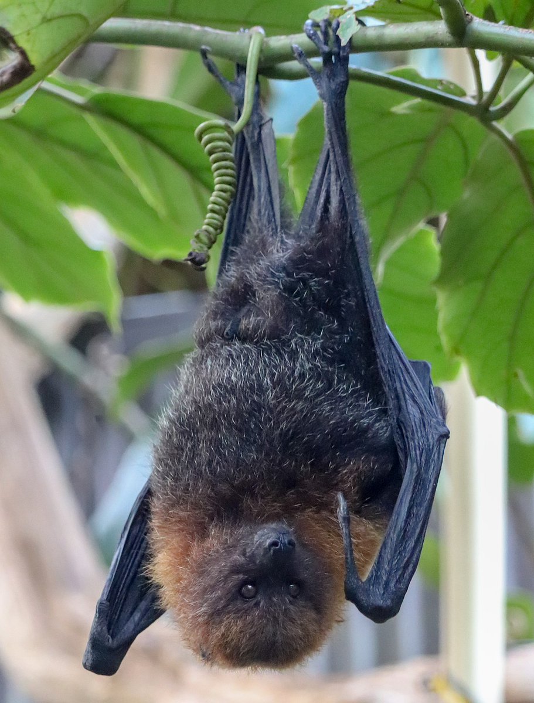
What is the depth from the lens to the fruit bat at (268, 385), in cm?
147.6
